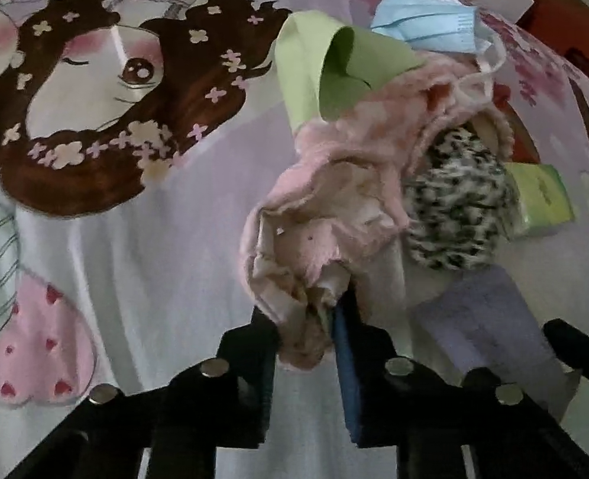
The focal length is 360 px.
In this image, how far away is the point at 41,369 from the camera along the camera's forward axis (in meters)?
0.12

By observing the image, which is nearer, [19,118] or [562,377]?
[562,377]

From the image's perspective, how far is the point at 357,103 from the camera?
146 millimetres

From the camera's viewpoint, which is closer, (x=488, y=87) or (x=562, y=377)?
(x=562, y=377)

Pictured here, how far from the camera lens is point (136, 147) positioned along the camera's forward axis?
159mm

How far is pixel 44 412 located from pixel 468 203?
0.21 metres

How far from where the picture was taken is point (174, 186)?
0.520ft

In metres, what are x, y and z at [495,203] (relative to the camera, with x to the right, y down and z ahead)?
(0.100, -0.016, 0.162)

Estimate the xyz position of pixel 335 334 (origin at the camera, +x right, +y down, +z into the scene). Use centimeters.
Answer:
(1.2, 2.9, 10.7)

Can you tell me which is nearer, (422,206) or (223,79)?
(422,206)

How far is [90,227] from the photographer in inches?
5.57

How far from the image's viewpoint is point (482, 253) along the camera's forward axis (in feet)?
0.52

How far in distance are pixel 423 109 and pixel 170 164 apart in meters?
0.13

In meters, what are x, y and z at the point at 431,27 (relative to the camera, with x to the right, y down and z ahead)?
(0.082, -0.125, 0.180)

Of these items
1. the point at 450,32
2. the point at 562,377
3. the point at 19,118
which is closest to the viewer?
the point at 562,377

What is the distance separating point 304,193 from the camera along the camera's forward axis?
11.3cm

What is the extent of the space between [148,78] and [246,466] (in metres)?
0.19

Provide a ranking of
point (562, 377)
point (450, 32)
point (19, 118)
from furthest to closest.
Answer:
point (450, 32)
point (19, 118)
point (562, 377)

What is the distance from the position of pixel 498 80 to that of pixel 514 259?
17.5 centimetres

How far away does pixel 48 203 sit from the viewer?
139mm

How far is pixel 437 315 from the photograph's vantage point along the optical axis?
0.15m

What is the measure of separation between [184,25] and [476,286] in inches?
8.60

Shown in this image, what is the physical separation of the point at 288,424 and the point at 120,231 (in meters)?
0.11
